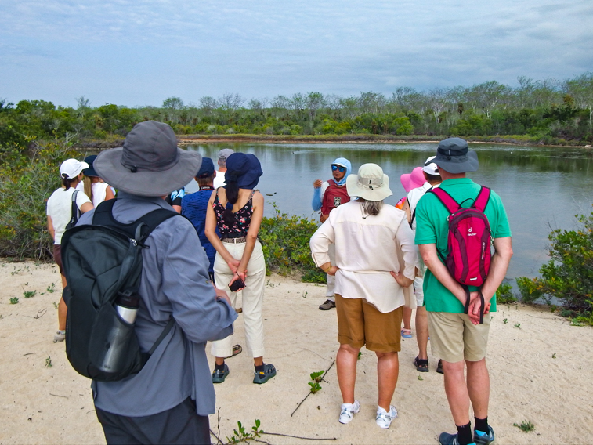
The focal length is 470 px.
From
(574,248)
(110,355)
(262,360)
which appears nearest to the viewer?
(110,355)

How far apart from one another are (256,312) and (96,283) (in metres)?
2.31

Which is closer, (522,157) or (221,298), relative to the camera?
(221,298)

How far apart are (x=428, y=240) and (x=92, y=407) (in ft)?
8.95

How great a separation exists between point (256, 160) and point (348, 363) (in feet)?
5.25

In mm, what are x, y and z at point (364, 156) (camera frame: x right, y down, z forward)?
(4602, -4472, 32090)

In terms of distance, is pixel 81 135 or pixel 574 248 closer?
pixel 574 248

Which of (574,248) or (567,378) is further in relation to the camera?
(574,248)

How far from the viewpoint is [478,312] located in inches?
107

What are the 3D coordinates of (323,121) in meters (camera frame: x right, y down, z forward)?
(4.04, -14.95, 69.96)

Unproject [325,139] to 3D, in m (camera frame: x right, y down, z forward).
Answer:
(3.40, -9.78, 55.68)

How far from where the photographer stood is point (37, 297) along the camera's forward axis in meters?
6.07

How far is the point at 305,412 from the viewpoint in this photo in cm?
348

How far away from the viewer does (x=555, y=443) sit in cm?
316

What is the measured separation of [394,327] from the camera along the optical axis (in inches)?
120

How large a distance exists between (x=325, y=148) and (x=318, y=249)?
39819 millimetres

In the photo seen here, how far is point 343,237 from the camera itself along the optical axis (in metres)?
3.10

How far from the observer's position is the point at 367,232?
302cm

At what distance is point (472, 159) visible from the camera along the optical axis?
2860 millimetres

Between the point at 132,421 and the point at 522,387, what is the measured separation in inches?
130

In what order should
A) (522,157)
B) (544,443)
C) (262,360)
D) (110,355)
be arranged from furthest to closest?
1. (522,157)
2. (262,360)
3. (544,443)
4. (110,355)

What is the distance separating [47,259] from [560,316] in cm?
818

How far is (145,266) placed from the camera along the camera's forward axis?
1.73 m
